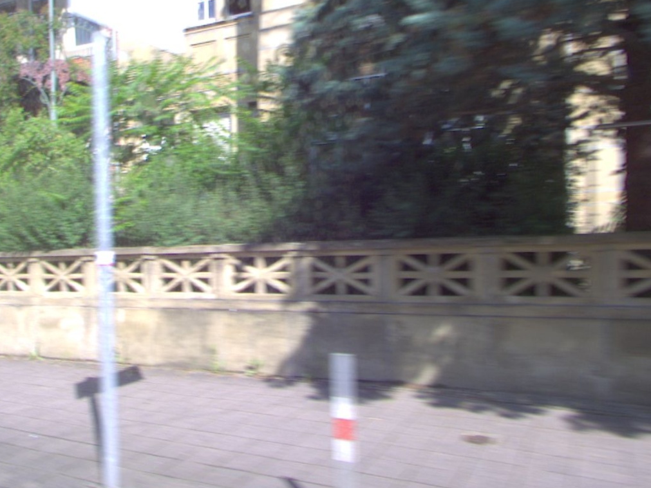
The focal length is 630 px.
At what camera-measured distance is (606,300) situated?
584cm

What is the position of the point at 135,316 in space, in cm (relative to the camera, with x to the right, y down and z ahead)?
(-227, 83, 730)

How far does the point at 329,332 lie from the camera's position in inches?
257

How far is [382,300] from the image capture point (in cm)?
642

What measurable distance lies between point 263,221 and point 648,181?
3.74m

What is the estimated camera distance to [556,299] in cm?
656

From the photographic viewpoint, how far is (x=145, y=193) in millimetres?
7775

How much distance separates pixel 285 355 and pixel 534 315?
94.9 inches

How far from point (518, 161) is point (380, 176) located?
72.8 inches

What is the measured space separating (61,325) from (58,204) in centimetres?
172

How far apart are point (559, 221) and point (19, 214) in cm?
643

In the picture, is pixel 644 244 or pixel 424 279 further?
pixel 424 279

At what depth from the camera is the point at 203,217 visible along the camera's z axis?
7.72 metres

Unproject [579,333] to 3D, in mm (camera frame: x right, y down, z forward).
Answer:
(2146, 744, 5869)

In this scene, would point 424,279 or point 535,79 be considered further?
point 424,279

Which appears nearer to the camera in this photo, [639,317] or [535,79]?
[535,79]

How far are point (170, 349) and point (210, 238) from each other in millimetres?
1336

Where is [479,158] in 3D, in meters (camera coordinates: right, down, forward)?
(2.01, -1.10, 8.97)

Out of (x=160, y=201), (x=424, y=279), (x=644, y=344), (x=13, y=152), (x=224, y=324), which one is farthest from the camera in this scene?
(x=13, y=152)

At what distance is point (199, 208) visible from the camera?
796 cm

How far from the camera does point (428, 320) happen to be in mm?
6252

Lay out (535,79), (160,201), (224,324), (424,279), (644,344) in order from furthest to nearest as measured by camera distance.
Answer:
(160,201) → (224,324) → (424,279) → (644,344) → (535,79)

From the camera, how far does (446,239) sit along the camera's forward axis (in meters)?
6.48
